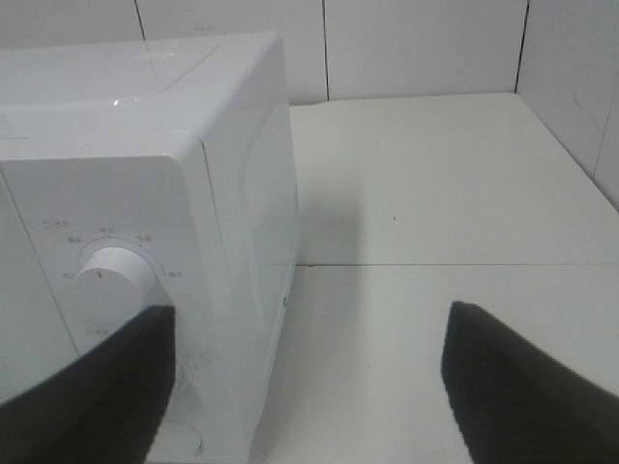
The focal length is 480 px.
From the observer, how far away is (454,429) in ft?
1.23

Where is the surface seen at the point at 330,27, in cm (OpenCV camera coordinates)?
(4.1, -36.9, 96.4)

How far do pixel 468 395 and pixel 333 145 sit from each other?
78.5 cm

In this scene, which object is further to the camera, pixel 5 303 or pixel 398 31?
pixel 398 31

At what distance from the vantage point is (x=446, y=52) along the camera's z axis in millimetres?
969

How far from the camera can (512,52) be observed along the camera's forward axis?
95.8cm

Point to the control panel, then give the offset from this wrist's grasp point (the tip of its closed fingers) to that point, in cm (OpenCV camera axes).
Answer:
[98,251], offset (-11.2, -1.1, 13.7)

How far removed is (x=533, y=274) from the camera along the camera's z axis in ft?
1.72

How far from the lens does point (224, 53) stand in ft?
1.38

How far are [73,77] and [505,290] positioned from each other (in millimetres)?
448

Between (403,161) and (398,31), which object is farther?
(398,31)

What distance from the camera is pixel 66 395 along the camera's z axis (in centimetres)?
7.6

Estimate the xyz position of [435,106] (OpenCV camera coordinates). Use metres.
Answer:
(0.263, -0.222, 1.010)

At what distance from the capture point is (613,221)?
598 millimetres

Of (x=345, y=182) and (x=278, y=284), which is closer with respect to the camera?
(x=278, y=284)

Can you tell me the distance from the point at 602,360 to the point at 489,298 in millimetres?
110

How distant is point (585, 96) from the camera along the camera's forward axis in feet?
2.27

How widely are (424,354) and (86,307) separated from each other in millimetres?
298
